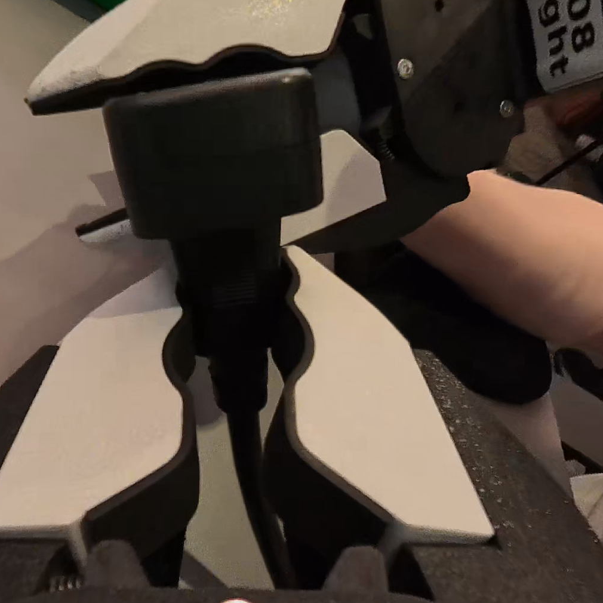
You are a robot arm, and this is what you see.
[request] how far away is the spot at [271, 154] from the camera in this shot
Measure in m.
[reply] 0.086
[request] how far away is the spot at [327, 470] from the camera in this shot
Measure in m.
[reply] 0.071
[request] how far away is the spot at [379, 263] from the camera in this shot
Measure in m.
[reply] 0.324
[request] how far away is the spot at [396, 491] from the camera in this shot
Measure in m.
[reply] 0.070
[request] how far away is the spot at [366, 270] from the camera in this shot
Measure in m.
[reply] 0.314
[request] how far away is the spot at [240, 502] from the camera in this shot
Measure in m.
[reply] 0.211
